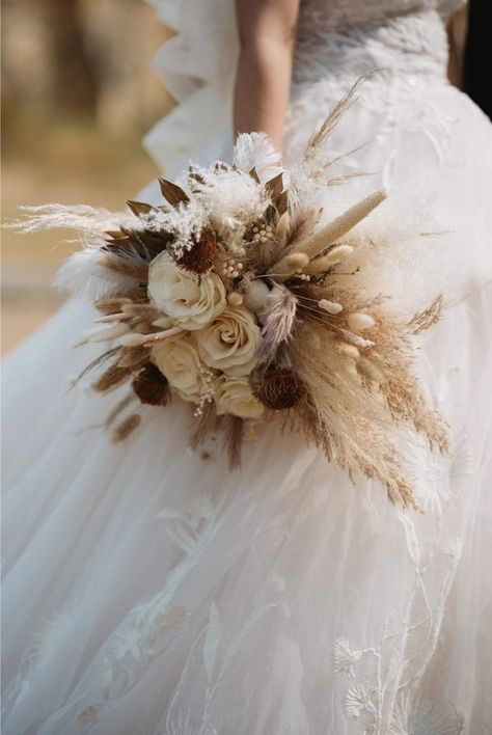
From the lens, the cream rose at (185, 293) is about 116.3 centimeters away.
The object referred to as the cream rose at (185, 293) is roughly 7.6 centimeters long.
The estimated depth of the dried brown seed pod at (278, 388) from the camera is 114.6 centimeters.
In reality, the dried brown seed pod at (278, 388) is 4.4 centimeters wide.
